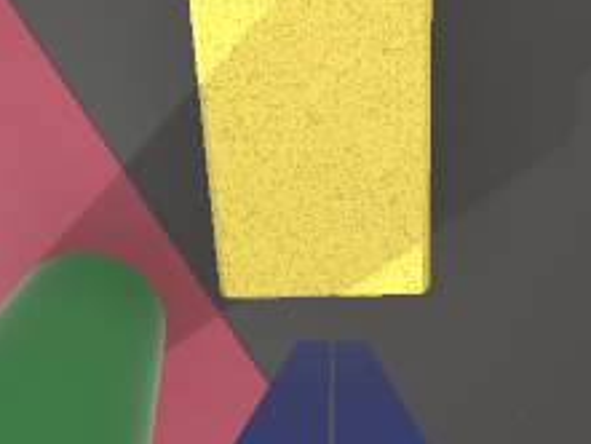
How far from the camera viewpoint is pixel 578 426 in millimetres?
318

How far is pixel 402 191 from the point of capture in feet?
0.80

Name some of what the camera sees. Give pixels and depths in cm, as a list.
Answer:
- cup (22,405): 21.3 cm
- sponge (316,124): 23.4 cm

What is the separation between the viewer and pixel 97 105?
0.27m

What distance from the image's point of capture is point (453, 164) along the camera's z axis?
27.1 cm
